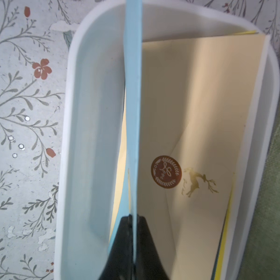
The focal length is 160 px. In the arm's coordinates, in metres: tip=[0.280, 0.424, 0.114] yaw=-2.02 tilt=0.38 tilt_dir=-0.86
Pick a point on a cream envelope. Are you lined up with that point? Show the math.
Cream envelope: at (201, 97)
Going straight down, the gripper lands at: (122, 177)
Offset right in the image: about 0.061 m
Offset up in the image: about 0.077 m
Image right, in the arm's axes = (cos(yaw), sin(yaw)) = (cos(-2.02), sin(-2.02)) = (-0.434, -0.901)
Image up, in the arm's axes = (-sin(yaw), cos(yaw)) = (0.901, -0.434)
Move = offset right * image right + offset up * image up = 0.061 * (-0.434, -0.901) + 0.077 * (0.901, -0.434) = (0.043, -0.088) m
Target = tip + move = (0.280, 0.424) + (0.043, -0.088) = (0.323, 0.336) m
Distance to move = sqrt(0.043^2 + (-0.088)^2) = 0.098 m
Lined up (within 0.02 m)? 0.098 >= 0.02, so no
